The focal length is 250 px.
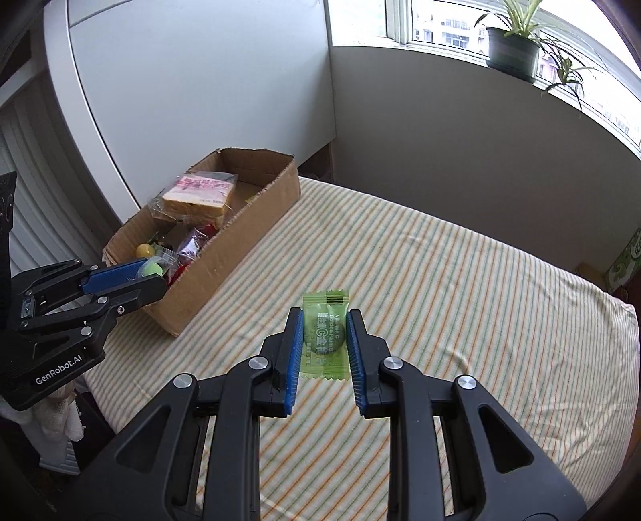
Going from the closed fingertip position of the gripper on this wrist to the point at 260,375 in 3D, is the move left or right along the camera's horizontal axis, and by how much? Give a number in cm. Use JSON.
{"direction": "left", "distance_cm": 2.1}

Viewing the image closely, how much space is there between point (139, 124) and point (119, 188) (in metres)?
0.101

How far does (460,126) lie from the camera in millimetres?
505

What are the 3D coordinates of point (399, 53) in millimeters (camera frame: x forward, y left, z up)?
(447, -195, 504)

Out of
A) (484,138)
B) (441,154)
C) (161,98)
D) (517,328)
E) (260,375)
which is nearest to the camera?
(260,375)

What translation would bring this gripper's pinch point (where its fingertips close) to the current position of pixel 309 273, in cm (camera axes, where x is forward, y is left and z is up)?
(13.0, 1.4, 1.4)

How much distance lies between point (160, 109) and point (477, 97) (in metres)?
0.666

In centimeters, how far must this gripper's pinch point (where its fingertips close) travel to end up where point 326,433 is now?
11.0

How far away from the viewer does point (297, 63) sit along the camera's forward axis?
1.532ft

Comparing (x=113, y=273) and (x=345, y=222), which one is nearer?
(x=113, y=273)

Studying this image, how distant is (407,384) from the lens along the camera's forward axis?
0.066 metres

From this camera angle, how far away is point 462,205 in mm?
669

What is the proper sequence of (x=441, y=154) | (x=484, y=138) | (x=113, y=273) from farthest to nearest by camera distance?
(x=441, y=154) > (x=484, y=138) > (x=113, y=273)

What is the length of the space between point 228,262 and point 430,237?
9.18 inches

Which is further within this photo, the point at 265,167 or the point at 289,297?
the point at 265,167

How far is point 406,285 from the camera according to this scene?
238 millimetres

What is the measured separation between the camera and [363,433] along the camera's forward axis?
15.4 centimetres

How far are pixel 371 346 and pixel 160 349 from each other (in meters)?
0.239

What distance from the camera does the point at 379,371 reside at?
0.247 ft

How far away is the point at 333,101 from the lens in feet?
2.155

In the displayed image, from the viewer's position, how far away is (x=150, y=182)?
31.6 centimetres

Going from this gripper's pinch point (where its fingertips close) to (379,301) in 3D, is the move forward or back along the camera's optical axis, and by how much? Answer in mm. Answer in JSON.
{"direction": "forward", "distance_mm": 102}

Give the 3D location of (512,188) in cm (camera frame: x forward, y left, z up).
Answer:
(52.5, -53.5, 18.0)

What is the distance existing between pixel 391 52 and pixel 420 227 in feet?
1.685

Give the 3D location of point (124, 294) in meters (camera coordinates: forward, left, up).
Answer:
(0.116, 0.123, -0.026)

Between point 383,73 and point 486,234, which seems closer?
point 383,73

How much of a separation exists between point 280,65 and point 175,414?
23.96 inches
